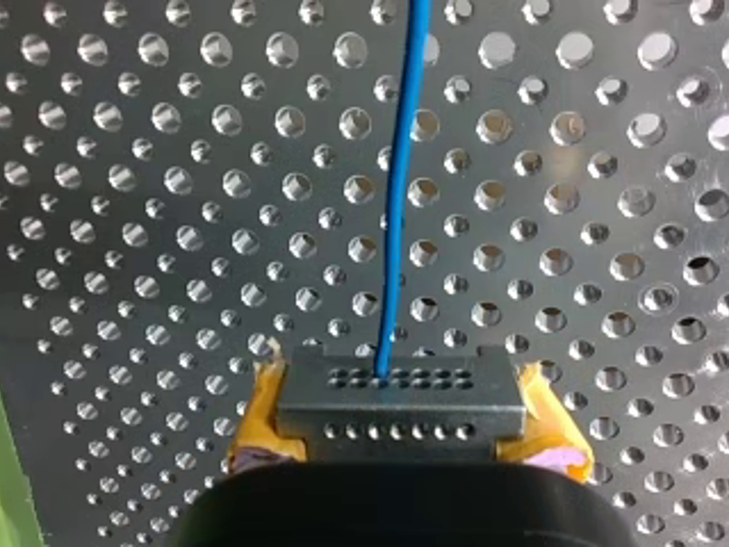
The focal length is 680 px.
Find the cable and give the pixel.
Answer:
(395, 206)

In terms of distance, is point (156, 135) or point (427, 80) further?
point (156, 135)

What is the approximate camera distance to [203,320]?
0.811 ft

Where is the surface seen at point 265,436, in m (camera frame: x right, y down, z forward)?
(-0.017, 0.028, 0.116)

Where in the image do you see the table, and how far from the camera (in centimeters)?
[643,229], 19.3 centimeters

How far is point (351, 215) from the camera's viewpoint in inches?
8.43

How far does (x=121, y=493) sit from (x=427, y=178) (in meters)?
0.201

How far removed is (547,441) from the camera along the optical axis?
0.113 metres

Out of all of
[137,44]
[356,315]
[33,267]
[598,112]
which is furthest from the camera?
[33,267]

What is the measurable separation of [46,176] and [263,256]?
78 millimetres

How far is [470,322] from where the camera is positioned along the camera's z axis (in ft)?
0.723

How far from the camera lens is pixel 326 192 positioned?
8.38 inches

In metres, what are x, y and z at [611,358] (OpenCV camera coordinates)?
(0.078, 0.027, 0.214)

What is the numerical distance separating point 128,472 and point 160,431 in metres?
0.034

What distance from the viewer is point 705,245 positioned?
191mm

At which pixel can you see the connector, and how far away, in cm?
[399, 395], 11.7 cm

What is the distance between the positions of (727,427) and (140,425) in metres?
0.217

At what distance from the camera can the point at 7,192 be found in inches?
9.59

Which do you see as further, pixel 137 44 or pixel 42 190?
pixel 42 190

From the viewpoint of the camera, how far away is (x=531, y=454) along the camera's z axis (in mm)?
112
